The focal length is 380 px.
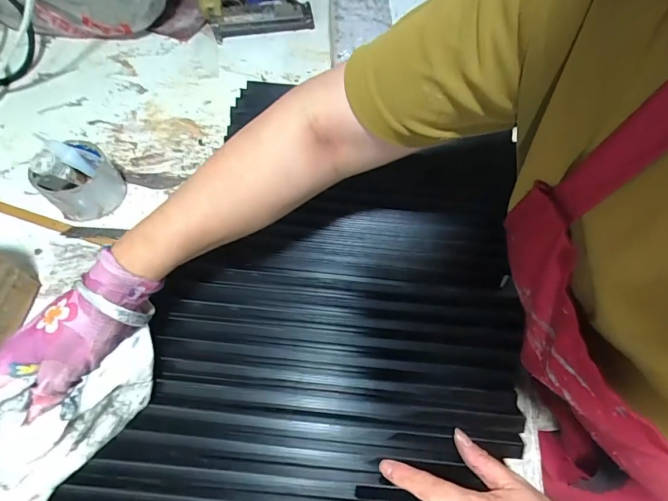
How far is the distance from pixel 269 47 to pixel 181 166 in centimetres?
29.3

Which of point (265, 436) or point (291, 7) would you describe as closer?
point (265, 436)

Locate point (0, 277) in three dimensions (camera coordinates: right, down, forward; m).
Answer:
(-0.325, 0.027, 0.397)

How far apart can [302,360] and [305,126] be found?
0.674ft

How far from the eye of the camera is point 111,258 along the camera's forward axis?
0.30 meters

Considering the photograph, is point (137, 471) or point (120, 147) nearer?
point (137, 471)

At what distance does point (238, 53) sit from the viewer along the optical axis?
682 mm

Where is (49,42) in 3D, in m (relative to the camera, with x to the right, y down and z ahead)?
(-0.494, -0.362, 0.714)

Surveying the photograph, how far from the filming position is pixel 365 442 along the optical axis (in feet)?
1.03

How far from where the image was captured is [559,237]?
0.731 feet

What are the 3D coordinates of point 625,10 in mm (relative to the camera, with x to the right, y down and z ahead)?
(124, -102, 154)

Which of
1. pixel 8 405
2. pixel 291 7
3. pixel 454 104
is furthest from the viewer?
pixel 291 7

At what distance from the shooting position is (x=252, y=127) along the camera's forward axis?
0.31 metres

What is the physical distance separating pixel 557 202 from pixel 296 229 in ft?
0.91

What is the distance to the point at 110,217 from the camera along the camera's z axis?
51.8cm

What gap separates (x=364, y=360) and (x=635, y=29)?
292mm

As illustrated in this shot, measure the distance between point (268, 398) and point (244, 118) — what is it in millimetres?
378

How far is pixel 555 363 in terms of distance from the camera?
231 mm

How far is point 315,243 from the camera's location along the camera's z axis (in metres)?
0.43

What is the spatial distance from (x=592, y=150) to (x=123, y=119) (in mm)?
632

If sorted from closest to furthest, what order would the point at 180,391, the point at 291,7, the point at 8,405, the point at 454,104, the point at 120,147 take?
the point at 454,104, the point at 8,405, the point at 180,391, the point at 120,147, the point at 291,7

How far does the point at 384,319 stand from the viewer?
1.195 feet

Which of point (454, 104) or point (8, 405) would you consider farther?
point (8, 405)
